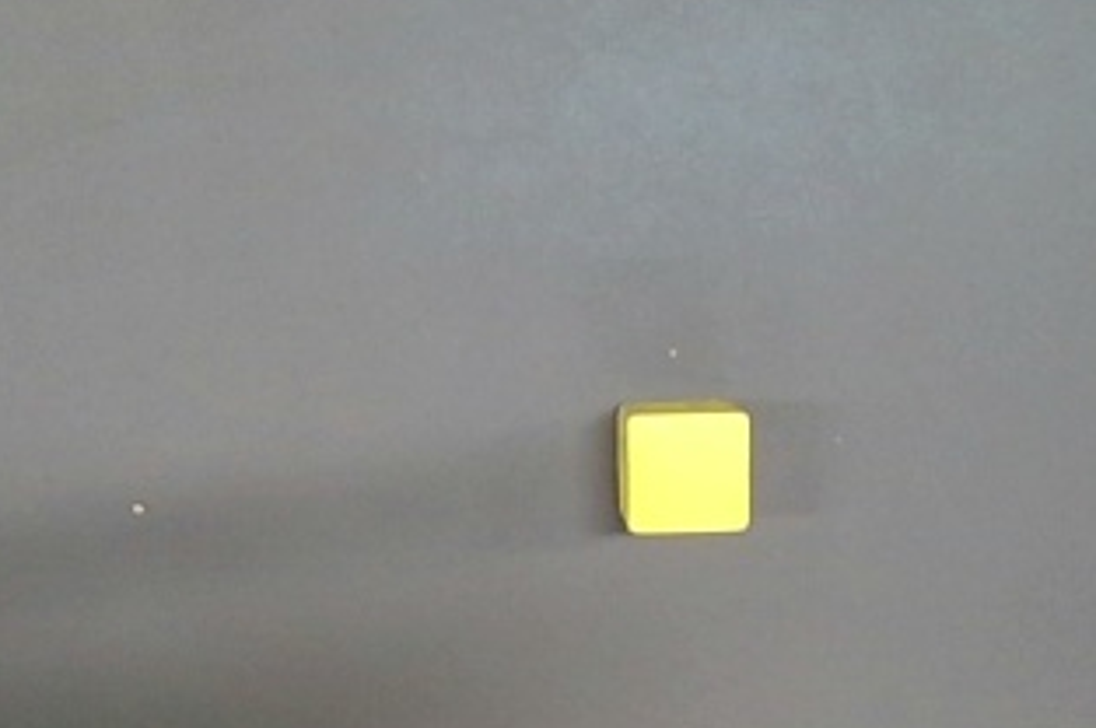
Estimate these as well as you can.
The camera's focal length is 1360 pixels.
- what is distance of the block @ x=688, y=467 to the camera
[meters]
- about 0.547 m
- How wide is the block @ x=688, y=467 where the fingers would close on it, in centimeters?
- about 5.6 cm
